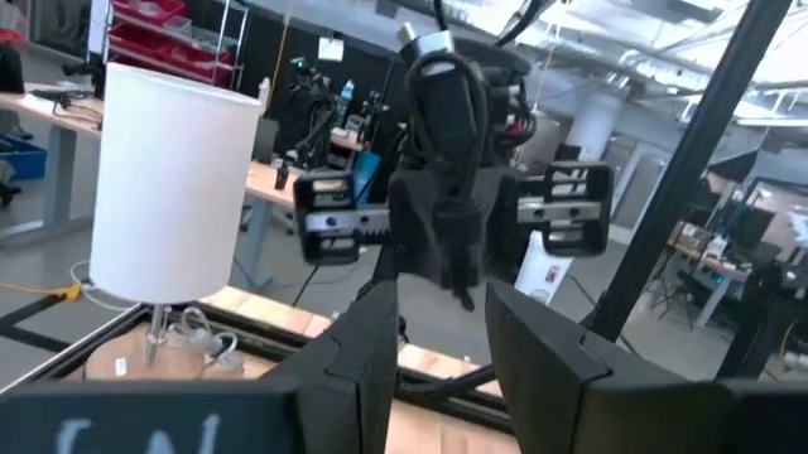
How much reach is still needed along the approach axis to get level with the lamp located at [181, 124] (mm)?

328 mm.

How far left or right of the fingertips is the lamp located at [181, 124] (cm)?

It comes to 24.2 cm to the left.

